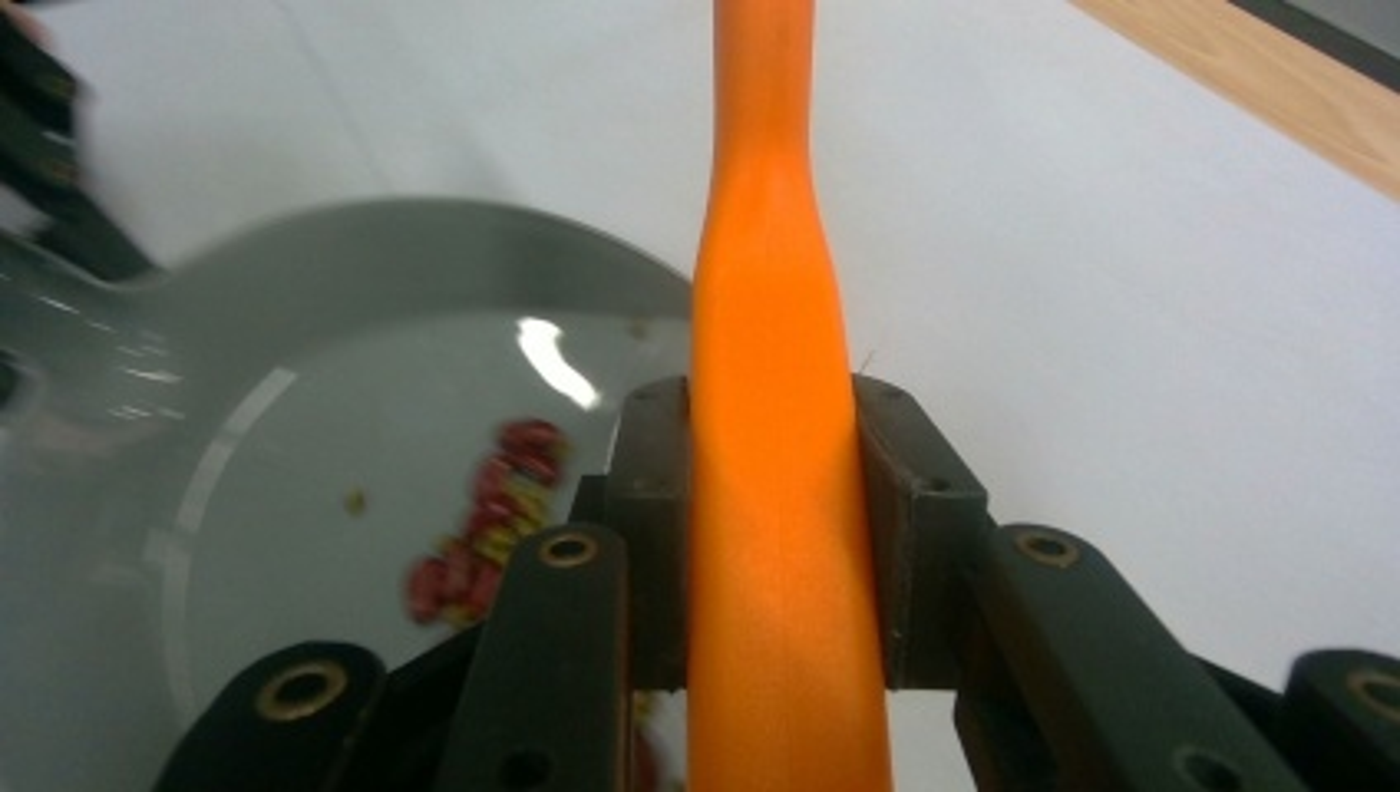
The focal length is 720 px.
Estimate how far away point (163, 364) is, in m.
0.192
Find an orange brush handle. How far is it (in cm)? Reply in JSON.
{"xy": [784, 684], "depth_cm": 7.5}
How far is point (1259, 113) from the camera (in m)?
0.301
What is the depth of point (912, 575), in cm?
7.6
